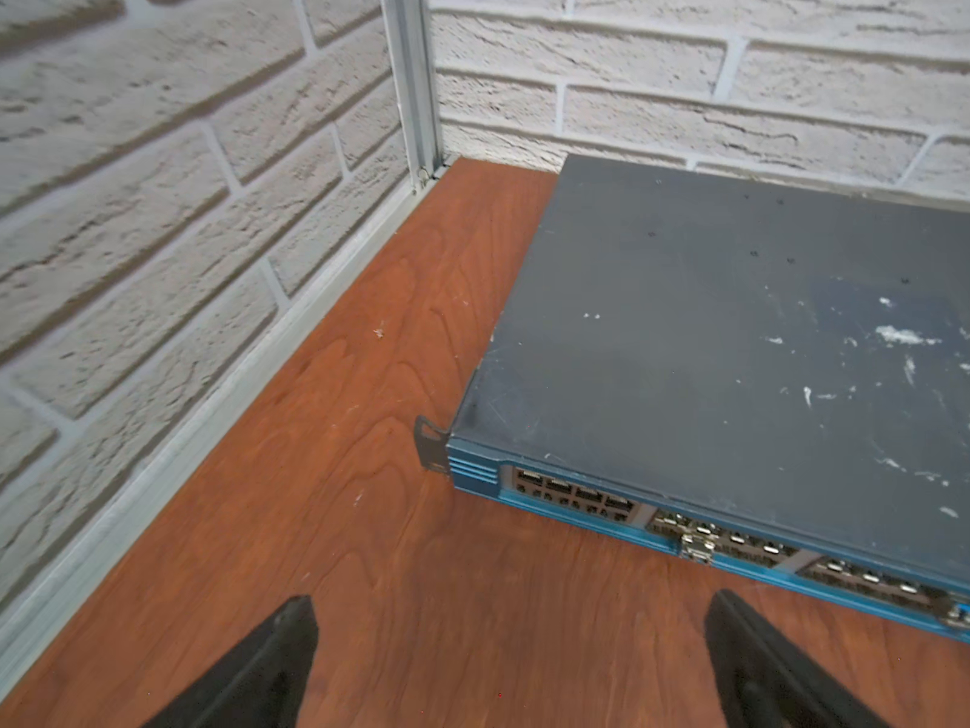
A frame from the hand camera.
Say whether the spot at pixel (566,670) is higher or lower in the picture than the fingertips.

Lower.

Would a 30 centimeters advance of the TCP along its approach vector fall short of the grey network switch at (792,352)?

No.

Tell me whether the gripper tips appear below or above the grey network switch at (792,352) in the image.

Below.

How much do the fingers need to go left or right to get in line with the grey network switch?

15.2 centimeters right.

